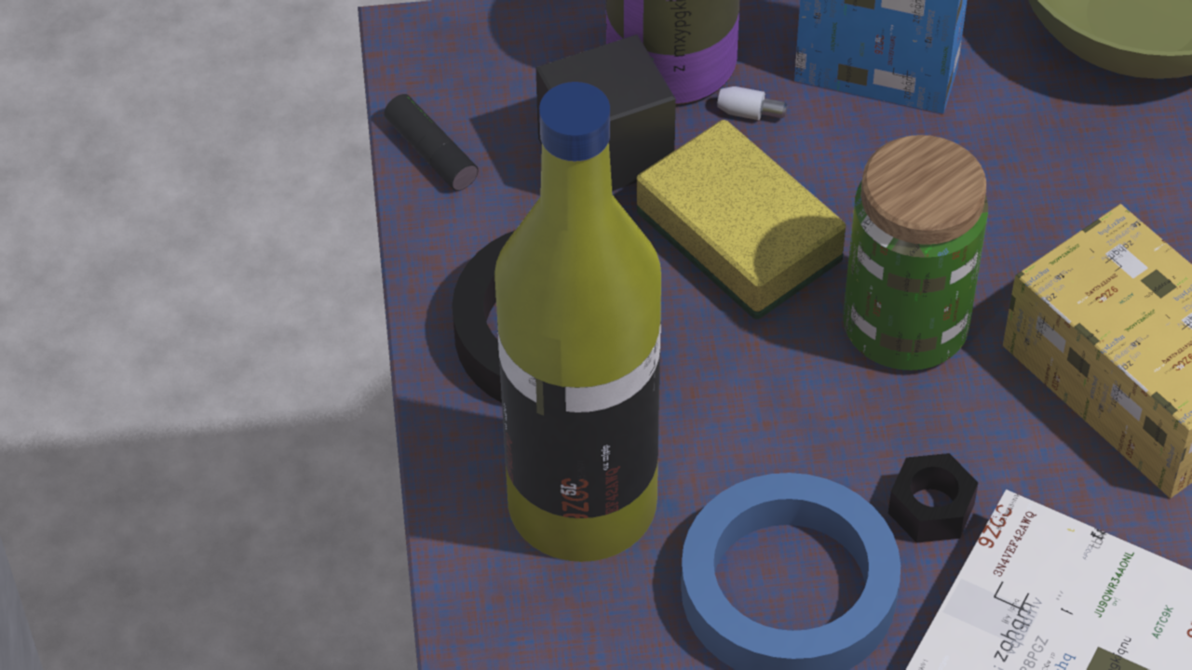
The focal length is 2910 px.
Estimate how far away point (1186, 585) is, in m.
1.412
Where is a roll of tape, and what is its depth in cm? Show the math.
Pixel: (793, 509)
Endpoints: (682, 571), (900, 571)
Apparent size = 900 - 682 = 218 px
True size: about 10.6 cm
Depth = focal length * true size / apparent size = 2910 * 10.6 / 218 = 141.5 cm
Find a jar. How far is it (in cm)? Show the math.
Pixel: (914, 252)
Endpoints: (851, 244), (980, 260)
Apparent size = sqrt((980 - 851)^2 + (260 - 244)^2) = 130 px
True size: about 6.5 cm
Depth = focal length * true size / apparent size = 2910 * 6.5 / 130 = 145.5 cm
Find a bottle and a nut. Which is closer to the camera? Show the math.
Bottle: pixel (579, 347), depth: about 130.8 cm
Nut: pixel (937, 478), depth: about 146.9 cm
Compare the depths: 130.8 < 146.9
Closer: bottle
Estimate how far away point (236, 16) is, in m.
2.864
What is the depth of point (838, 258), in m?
1.560
